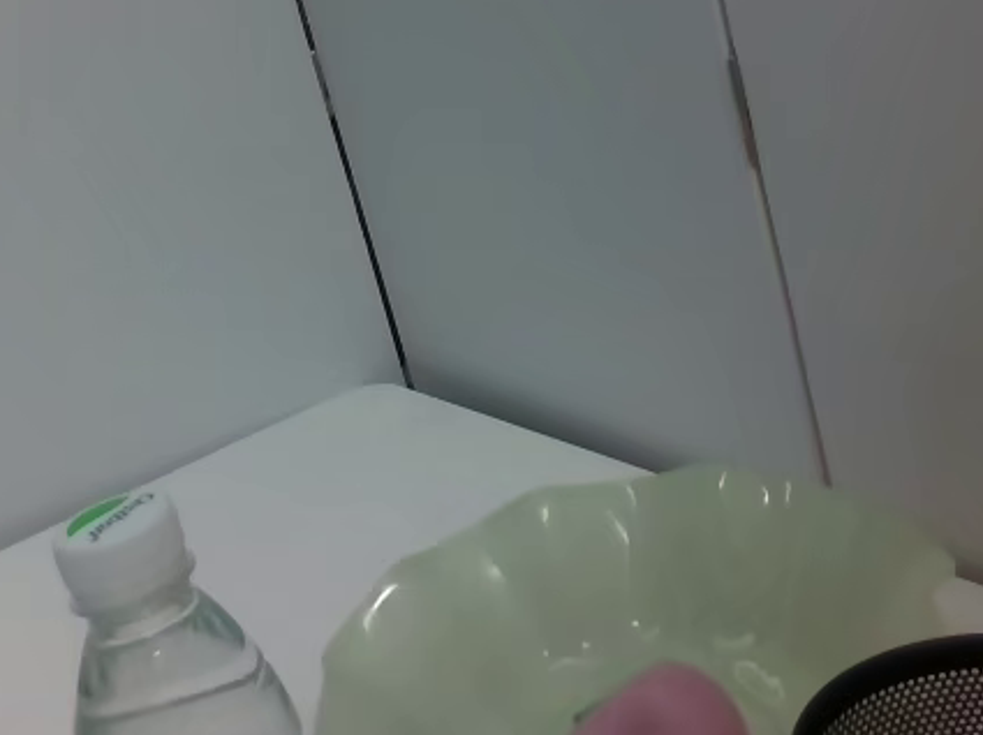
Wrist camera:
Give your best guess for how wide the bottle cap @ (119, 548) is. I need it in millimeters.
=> 30 mm.
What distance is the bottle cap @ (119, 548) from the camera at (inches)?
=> 13.7 in.
